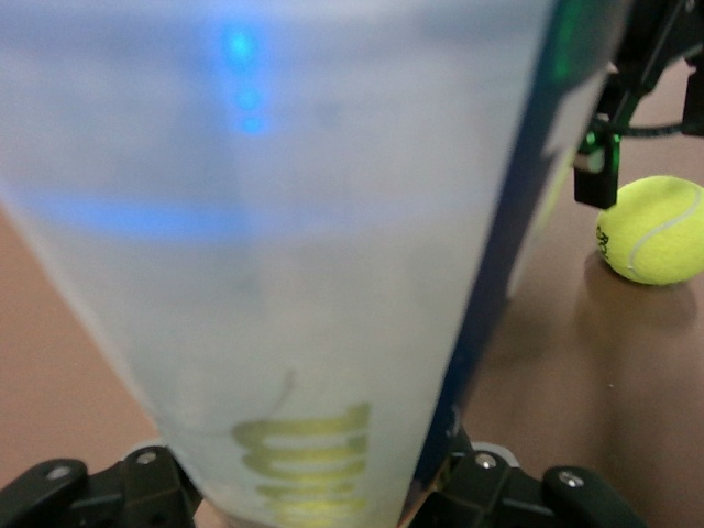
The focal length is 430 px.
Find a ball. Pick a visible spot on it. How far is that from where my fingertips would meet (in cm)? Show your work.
Where the fingertips would meet: pixel (328, 429), depth ~ 16.4 cm
Ball: pixel (651, 233), depth ~ 24.8 cm
Forward = object depth - fingertip depth = 24.8 - 16.4 = 8.4 cm
Right of the fingertips ~ 18.4 cm
Down from the fingertips ~ -8.3 cm
Straight-line distance = sqrt(forward**2 + right**2 + down**2) = sqrt(8.4**2 + 18.4**2 + (-8.3)**2) = 21.9 cm
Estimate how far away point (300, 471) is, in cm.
6.9
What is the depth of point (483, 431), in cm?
21.2
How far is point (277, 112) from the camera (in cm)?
6.9
